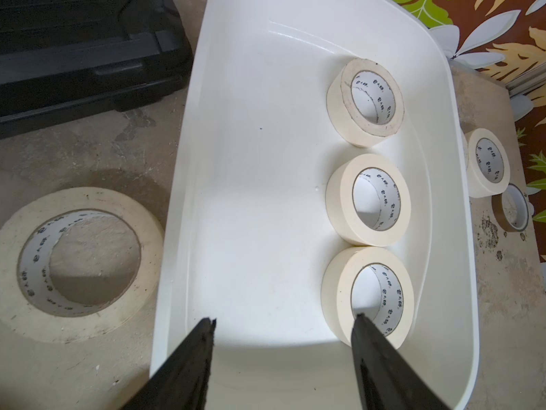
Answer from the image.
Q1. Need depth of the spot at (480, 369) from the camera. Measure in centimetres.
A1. 35.3

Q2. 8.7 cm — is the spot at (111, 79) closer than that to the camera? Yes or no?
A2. no

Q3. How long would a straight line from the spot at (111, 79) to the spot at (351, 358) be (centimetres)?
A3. 37.4

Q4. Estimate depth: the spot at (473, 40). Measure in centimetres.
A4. 45.5

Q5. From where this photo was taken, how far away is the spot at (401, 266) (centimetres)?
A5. 28.9

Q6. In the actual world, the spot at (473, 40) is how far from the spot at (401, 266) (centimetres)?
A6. 50.7

